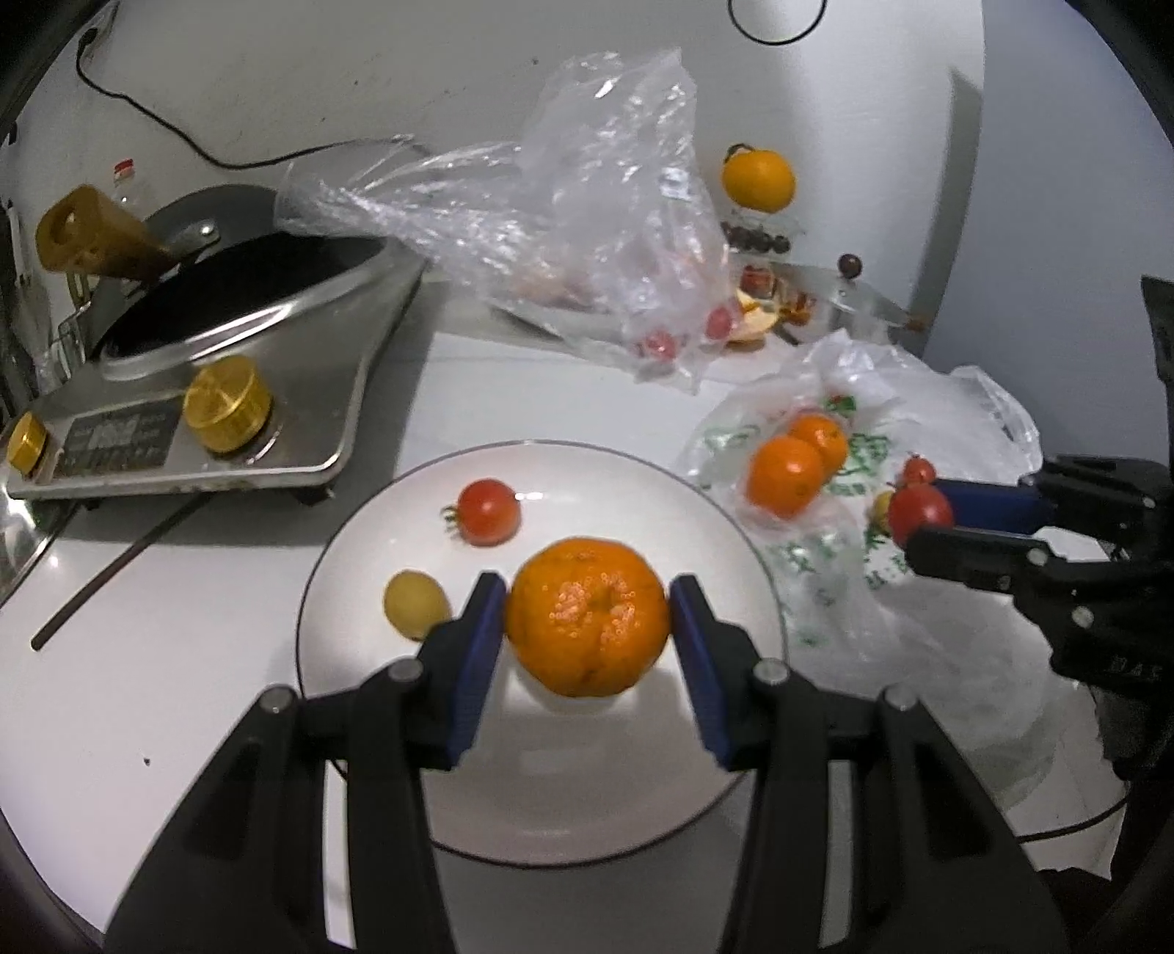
Query: I'm curious how wide the mandarin seen at <588, 617> is. Report lengths in m.
Result: 0.042 m
Query: Between the white plate seen at <513, 770> and the mandarin seen at <588, 617>, which is nearer the lens?
Result: The mandarin is nearer the lens.
